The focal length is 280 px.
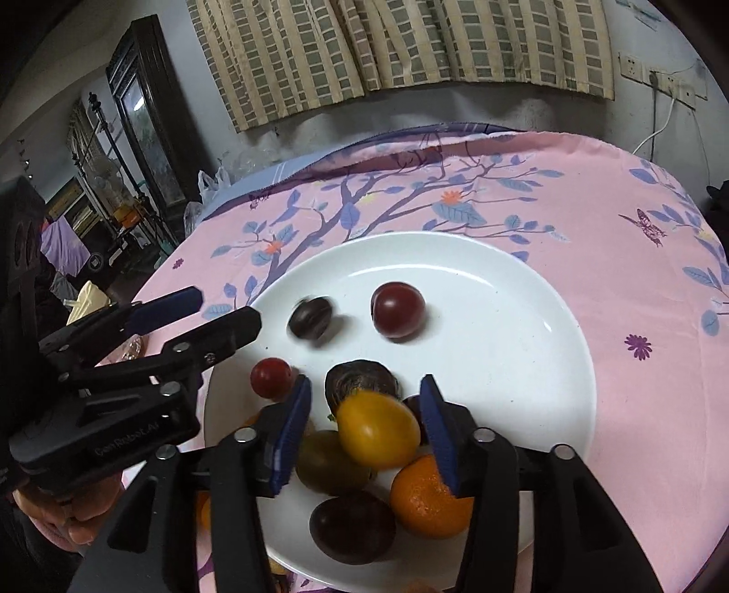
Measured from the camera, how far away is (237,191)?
490mm

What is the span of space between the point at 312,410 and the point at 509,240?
22.9 cm

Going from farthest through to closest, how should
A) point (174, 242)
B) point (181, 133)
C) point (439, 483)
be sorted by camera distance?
point (174, 242) > point (181, 133) > point (439, 483)

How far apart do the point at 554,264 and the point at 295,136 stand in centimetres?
117.1

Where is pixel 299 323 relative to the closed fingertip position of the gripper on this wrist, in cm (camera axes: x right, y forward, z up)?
(-4.7, 5.8, 2.8)

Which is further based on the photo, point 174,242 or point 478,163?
point 174,242

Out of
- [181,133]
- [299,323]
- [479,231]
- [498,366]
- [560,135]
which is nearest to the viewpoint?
[498,366]

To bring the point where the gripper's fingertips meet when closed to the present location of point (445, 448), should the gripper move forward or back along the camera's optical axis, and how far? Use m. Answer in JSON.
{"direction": "back", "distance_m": 0.052}

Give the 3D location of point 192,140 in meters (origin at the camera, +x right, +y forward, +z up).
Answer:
(-0.944, 1.099, 0.925)

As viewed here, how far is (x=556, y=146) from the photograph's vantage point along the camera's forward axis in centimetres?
31.2

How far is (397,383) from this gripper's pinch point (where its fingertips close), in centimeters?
5.7

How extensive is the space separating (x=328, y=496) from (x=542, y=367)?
0.15 meters

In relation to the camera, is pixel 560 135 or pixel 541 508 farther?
pixel 560 135

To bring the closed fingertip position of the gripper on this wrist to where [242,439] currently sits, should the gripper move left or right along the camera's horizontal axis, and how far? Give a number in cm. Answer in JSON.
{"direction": "left", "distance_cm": 3.7}

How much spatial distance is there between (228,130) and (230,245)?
118.7 cm

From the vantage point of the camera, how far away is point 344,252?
24.4 cm

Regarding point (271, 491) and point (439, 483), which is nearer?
point (271, 491)

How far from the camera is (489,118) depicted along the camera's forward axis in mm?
689

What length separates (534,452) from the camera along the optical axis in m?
0.07

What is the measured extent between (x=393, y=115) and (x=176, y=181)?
1.23 meters

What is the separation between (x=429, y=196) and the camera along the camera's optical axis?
0.31m

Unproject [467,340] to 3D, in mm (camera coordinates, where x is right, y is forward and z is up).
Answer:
(70, 185, -21)

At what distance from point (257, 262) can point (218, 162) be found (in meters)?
1.42

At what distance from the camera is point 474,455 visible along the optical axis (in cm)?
6.9

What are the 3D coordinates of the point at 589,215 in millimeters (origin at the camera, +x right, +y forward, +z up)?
(258, 234, 110)

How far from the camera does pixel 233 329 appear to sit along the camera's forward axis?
4.82 inches

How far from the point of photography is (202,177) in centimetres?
108.5
